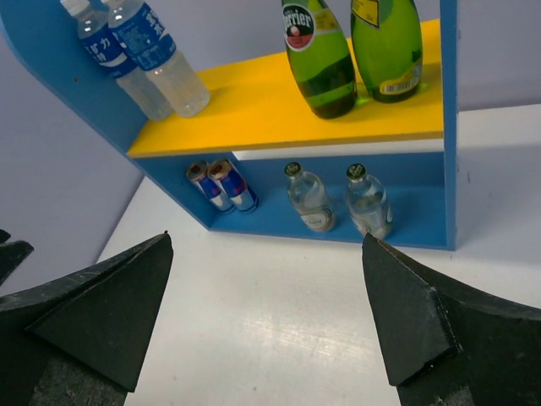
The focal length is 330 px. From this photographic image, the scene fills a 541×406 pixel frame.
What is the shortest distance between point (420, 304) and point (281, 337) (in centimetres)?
52.2

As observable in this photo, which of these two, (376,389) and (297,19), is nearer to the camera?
(297,19)

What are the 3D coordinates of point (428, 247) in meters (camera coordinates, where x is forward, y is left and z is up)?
(0.545, -0.247, -0.076)

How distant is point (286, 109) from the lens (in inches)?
17.71

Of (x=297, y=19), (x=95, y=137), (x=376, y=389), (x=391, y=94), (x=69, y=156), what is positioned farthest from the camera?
(x=95, y=137)

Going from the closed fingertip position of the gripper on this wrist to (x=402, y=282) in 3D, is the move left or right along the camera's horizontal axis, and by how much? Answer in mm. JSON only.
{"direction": "right", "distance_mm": 43}

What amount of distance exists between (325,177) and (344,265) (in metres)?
0.201

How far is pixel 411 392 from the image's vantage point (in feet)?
0.308

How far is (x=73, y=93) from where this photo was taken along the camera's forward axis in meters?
0.483

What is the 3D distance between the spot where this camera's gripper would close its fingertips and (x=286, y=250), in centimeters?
51.5

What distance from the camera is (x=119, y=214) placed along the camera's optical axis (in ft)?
3.103

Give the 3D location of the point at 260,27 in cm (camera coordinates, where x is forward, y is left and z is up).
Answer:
(66.0, 3.4, 34.6)

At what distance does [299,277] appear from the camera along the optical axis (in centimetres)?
61.4

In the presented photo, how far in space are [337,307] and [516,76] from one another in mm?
523

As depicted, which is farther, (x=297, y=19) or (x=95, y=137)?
(x=95, y=137)

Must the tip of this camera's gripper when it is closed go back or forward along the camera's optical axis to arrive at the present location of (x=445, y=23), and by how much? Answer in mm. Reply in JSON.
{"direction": "forward", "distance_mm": 95}

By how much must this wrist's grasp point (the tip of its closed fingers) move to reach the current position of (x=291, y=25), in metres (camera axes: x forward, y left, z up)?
(0.177, -0.019, 0.191)

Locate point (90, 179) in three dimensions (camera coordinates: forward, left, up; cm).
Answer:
(87.1, 49.2, 5.7)

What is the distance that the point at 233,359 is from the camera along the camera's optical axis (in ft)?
1.898

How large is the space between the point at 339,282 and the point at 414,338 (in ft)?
1.651

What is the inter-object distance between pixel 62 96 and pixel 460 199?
64.7cm

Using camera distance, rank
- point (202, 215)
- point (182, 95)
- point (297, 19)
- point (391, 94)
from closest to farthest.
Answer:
1. point (297, 19)
2. point (391, 94)
3. point (182, 95)
4. point (202, 215)

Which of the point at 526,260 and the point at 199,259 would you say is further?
the point at 199,259

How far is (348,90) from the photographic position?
0.374 m

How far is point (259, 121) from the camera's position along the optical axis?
0.461m

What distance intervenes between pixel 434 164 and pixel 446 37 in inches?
15.84

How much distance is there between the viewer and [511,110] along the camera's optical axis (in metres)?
0.623
